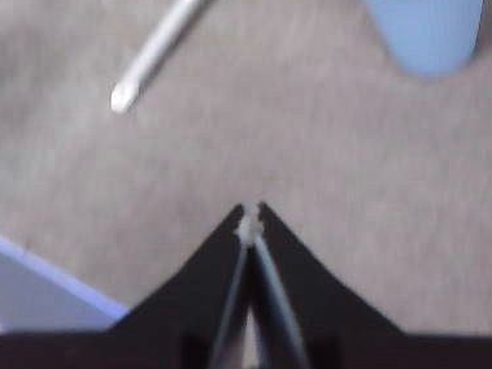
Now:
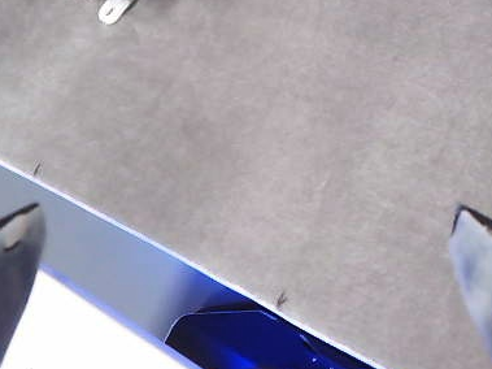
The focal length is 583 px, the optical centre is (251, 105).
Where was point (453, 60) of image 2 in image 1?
[441, 155]
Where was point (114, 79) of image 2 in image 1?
[113, 161]
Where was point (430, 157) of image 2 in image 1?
[420, 247]
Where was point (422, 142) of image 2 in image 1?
[413, 232]
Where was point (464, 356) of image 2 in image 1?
out of view
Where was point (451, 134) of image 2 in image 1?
[440, 225]
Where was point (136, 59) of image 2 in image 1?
[136, 142]
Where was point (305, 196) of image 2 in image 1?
hidden
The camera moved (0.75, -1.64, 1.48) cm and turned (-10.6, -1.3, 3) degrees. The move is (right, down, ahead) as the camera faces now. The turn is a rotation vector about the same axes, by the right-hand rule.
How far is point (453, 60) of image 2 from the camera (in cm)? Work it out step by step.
Same point in image 1: (441, 155)
Lens distortion: small
With the camera's turn undone = (441, 155) rotated by (10.6, 1.3, -3) degrees = (456, 36)
Parallax in y = 36 - 60 = -24 px
Pixels from centre = 36 - 105 = -69 px
Depth = (focal length · move down - pixels from centre · move ahead) / parallax = (583 · (-1.64) - (-69) · 1.48) / (-24) = (-956.12 - (-102.12)) / (-24) = -854 / (-24) = 35.6 cm
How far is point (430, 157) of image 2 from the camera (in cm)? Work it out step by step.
Same point in image 1: (420, 247)
Lens distortion: small
With the camera's turn undone = (420, 247) rotated by (10.6, 1.3, -3) degrees = (434, 128)
Parallax in y = 128 - 157 = -29 px
Pixels from centre = 128 - 105 = 23 px
Depth = (focal length · move down - pixels from centre · move ahead) / parallax = (583 · (-1.64) - 23 · 1.48) / (-29) = (-956.12 - 34.04) / (-29) = -990.16 / (-29) = 34.1 cm
